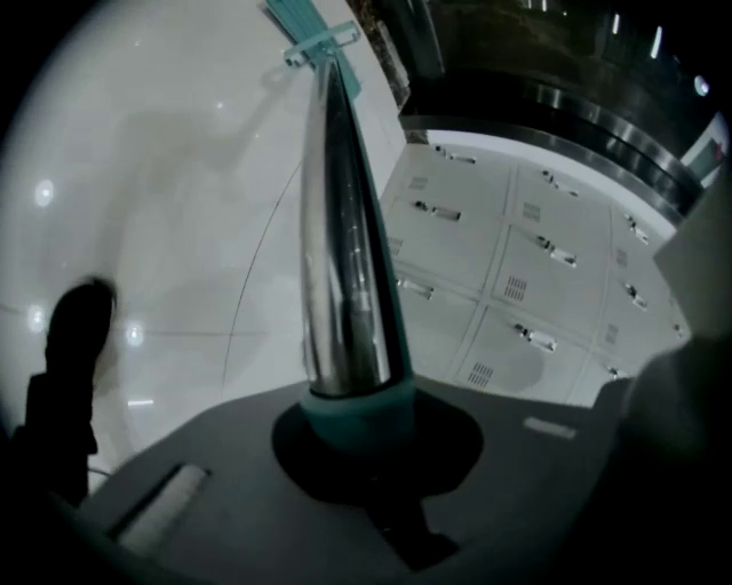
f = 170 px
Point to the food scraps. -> I can't spot any food scraps.
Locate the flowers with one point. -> I don't see any flowers in this image.
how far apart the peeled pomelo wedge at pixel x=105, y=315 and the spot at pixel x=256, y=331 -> I can't tell, because I don't see any peeled pomelo wedge.
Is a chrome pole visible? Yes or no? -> yes
